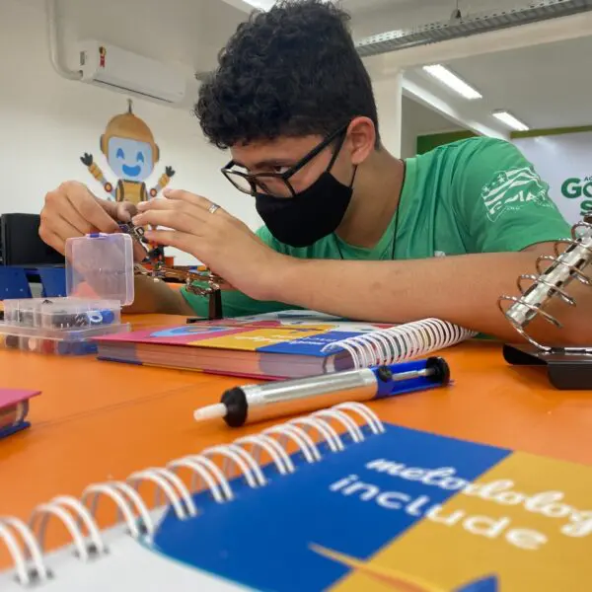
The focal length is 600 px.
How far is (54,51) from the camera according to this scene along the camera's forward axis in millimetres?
3127

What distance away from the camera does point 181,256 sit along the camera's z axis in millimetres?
3426

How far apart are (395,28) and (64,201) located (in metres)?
3.49

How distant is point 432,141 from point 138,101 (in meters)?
4.04

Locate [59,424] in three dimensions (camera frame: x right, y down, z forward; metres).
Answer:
(-0.17, 0.10, 0.44)

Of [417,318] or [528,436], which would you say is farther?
[417,318]

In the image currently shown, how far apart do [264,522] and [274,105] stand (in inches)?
32.4

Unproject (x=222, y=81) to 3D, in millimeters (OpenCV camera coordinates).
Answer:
(-123, -359, 1003)

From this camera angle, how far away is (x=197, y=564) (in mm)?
203

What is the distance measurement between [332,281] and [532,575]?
0.61m

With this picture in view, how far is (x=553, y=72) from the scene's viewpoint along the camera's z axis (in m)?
4.90

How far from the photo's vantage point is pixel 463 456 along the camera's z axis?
34 centimetres

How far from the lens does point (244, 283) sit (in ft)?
2.77

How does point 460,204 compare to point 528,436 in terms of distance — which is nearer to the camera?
point 528,436

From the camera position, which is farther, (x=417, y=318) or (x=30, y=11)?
(x=30, y=11)

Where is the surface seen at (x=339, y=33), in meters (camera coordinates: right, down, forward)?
(0.08, -0.47, 1.07)

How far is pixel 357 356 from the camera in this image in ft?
1.84

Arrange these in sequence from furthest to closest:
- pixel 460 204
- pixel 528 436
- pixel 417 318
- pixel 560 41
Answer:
pixel 560 41, pixel 460 204, pixel 417 318, pixel 528 436

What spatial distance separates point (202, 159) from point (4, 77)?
1478 millimetres

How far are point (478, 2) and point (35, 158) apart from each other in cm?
267

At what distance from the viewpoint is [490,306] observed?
72 cm

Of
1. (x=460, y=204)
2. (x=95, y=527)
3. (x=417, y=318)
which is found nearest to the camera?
(x=95, y=527)

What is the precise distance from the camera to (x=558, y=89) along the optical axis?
17.5 ft
